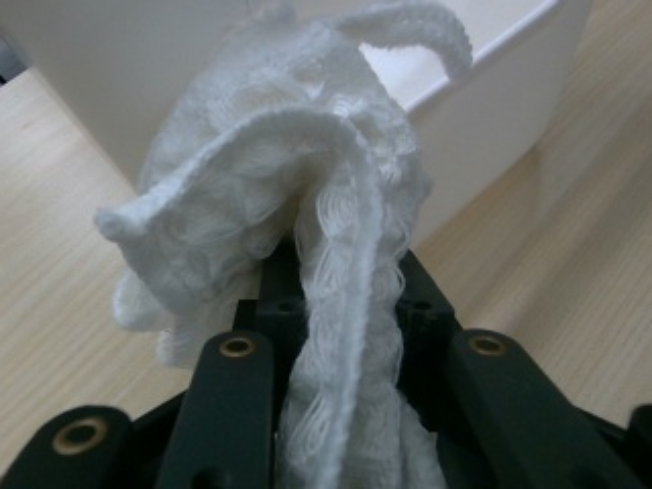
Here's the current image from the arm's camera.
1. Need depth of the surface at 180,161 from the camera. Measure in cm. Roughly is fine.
9
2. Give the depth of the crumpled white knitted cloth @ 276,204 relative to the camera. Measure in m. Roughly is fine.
0.09
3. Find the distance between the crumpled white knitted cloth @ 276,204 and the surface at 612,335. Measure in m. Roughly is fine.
0.14
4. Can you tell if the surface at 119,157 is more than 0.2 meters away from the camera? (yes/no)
yes
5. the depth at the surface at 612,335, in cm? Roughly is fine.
16
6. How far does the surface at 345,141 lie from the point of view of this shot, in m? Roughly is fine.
0.08
